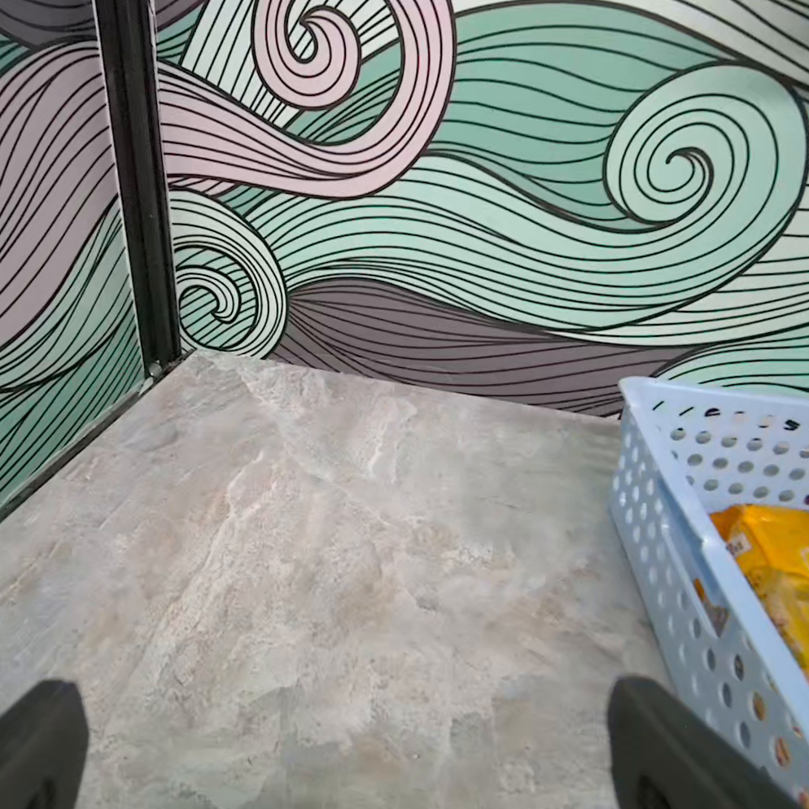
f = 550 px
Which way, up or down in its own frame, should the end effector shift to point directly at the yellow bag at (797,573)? down
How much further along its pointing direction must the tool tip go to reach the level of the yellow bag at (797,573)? 11.8 cm
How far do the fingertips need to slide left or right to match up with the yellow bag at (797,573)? right by 19.9 cm
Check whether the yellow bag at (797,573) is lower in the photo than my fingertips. no
